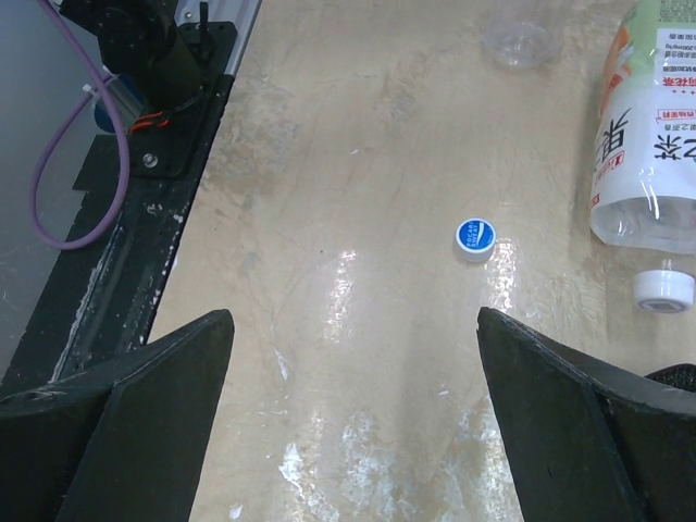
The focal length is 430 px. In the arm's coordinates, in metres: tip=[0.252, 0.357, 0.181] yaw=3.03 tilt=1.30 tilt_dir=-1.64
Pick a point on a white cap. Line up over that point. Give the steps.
White cap: at (660, 290)
Spot straight below the gripper: (390, 389)
Gap right in the picture ≈ 0.162 m
Gap up in the picture ≈ 0.044 m
Picture right, in the arm's axes = (cos(yaw), sin(yaw)) = (cos(3.03), sin(3.03)) = (-0.994, 0.111)
Picture up, in the arm's axes = (-sin(yaw), cos(yaw)) = (-0.111, -0.994)
Move = gap right × picture right + gap up × picture up = 0.162 × (-0.994, 0.111) + 0.044 × (-0.111, -0.994) = (-0.166, -0.026) m
New position = tip + move = (0.252, 0.357) + (-0.166, -0.026) = (0.086, 0.331) m
Distance to move = √((-0.166)² + (-0.026)²) = 0.168 m
Lined up already (within 0.02 m)? 0.168 ≥ 0.02, so no
